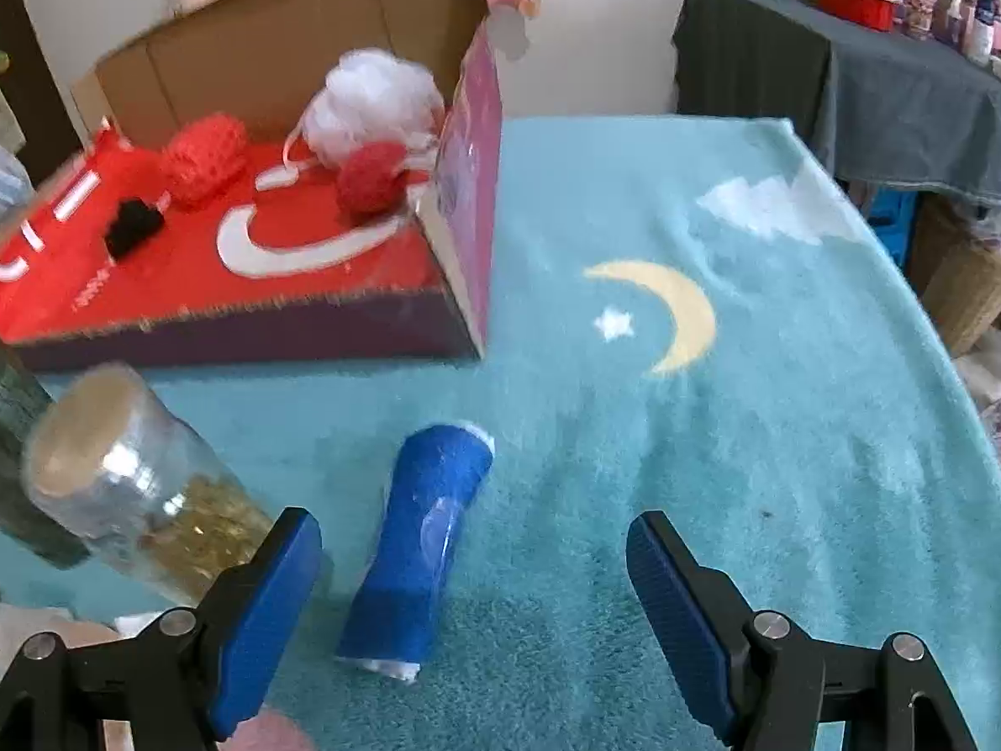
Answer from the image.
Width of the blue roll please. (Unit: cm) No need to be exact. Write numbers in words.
two centimetres
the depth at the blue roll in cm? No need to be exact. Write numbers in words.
fourteen centimetres
